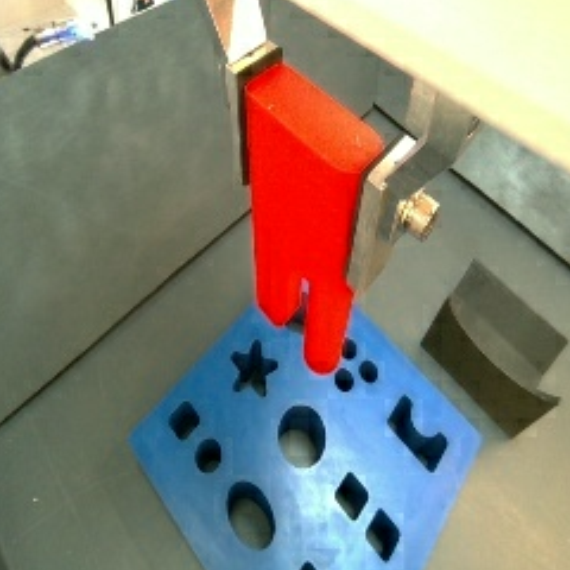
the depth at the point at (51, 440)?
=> 36.0 cm
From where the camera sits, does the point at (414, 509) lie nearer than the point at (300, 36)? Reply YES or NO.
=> YES
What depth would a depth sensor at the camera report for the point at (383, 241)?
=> 12.5 cm
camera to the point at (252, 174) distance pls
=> 15.5 cm
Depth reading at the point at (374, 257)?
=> 13.0 cm
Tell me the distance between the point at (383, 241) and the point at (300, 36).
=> 46.2 cm
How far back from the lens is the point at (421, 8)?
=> 7.2 cm
